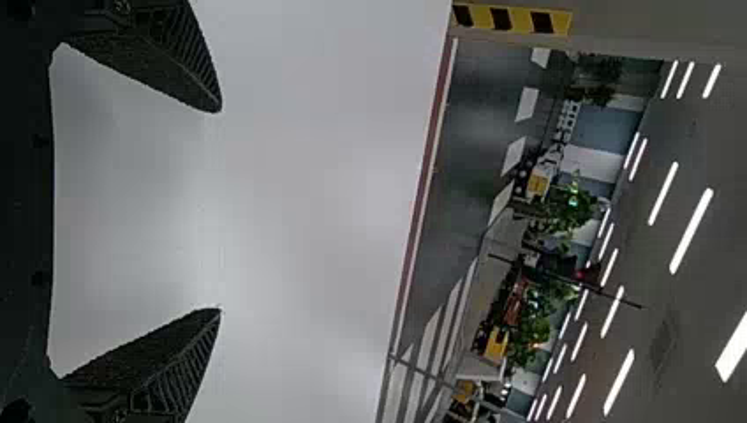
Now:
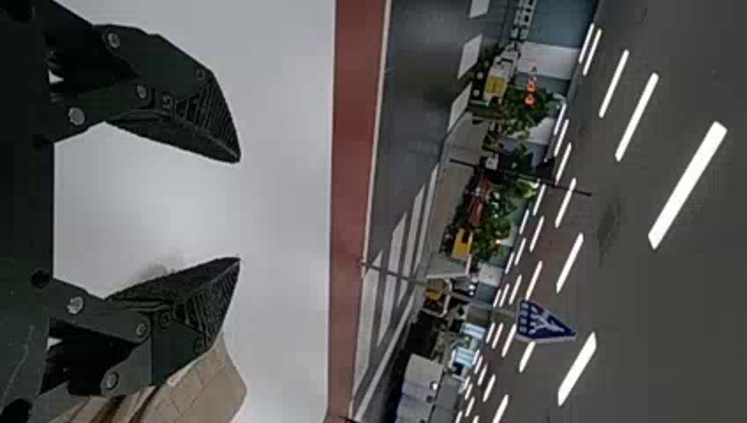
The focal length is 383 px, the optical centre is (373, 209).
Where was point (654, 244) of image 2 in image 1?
[723, 376]
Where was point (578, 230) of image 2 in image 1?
[628, 344]
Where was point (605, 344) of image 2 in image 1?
out of view
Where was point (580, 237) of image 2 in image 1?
[631, 353]
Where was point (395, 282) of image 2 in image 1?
[422, 381]
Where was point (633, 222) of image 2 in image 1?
[694, 346]
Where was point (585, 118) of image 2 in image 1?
[633, 224]
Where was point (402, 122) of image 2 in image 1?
[445, 215]
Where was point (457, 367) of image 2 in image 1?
out of view
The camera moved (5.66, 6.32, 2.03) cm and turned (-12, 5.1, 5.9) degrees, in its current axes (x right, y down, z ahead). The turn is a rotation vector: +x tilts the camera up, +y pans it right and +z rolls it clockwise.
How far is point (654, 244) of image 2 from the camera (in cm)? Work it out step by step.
Match in image 1: (723, 376)
Lens distortion: small
With the camera's turn undone = (723, 376) rotated by (12, -5.1, -5.9) degrees = (658, 249)
Parallax in y = 249 − 244 = 5 px, too small to triangulate
Estimated depth ≈ 377.4 cm
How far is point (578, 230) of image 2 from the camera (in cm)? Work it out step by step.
Match in image 1: (628, 344)
Lens distortion: small
With the camera's turn undone = (628, 344) rotated by (12, -5.1, -5.9) degrees = (580, 232)
Parallax in x = 580 − 578 = 2 px, too small to triangulate
Estimated depth ≈ 671.4 cm
